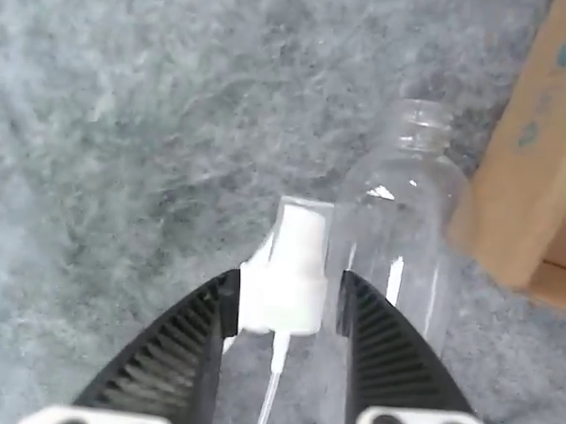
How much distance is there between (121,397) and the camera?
0.082 m

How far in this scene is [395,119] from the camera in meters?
0.146

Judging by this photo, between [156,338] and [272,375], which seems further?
[272,375]

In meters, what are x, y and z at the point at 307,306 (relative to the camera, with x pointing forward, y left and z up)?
(0.136, -0.008, -0.031)

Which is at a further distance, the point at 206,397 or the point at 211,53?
the point at 211,53

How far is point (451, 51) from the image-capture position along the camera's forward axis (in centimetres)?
13.9

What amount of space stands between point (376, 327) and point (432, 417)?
0.031 m

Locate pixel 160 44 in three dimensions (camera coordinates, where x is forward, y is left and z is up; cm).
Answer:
(14.8, 4.2, 5.8)

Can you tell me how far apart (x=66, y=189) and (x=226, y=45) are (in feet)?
0.270

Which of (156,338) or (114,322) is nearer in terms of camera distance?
(156,338)

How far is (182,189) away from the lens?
159 mm

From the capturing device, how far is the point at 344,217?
6.17 inches

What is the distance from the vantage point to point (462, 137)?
14.6cm

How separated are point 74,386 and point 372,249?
143 mm

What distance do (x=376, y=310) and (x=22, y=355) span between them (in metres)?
0.161

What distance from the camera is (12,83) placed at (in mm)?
157

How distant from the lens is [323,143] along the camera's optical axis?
0.151 meters
